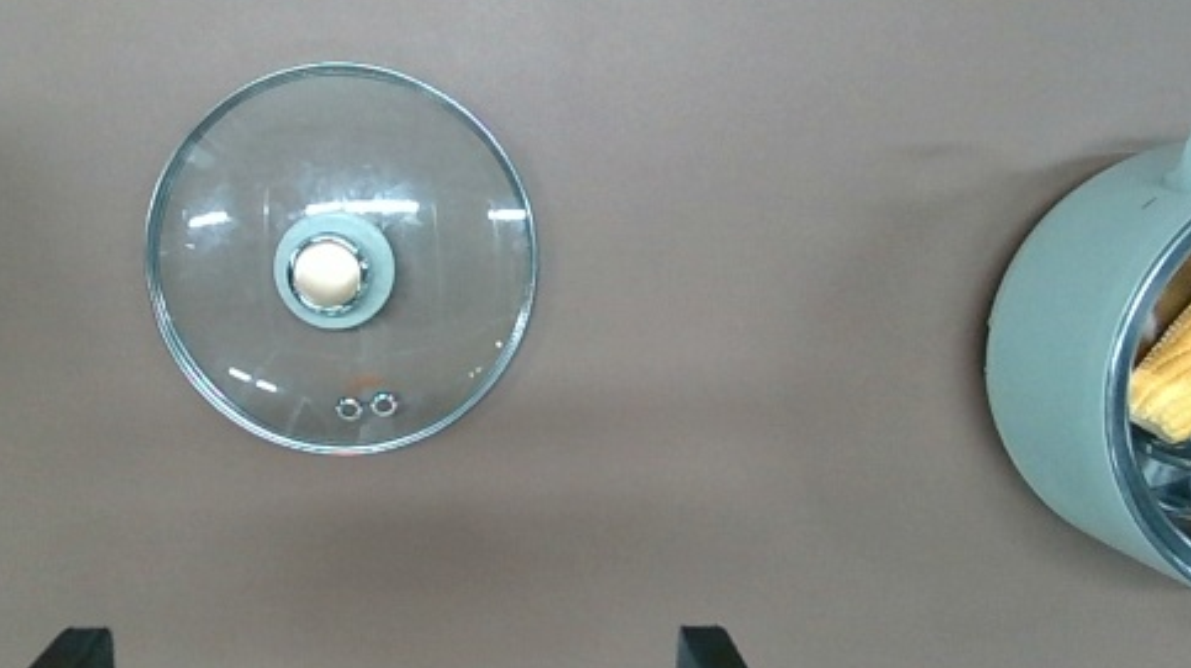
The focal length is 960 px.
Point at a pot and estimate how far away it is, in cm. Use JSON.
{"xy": [1068, 380], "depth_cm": 49.0}
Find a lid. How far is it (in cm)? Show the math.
Pixel: (230, 255)
Edge pixels: (146, 258), (538, 258)
Size in the image = 538 - 146 = 392 px
Real size ≈ 23.9 cm
Depth = focal length * real size / size in the image = 960 * 23.9 / 392 = 58.5 cm
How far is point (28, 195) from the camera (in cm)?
58.3
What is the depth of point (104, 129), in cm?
57.7
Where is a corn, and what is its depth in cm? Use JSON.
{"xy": [1189, 358], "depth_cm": 51.0}
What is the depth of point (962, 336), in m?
0.58
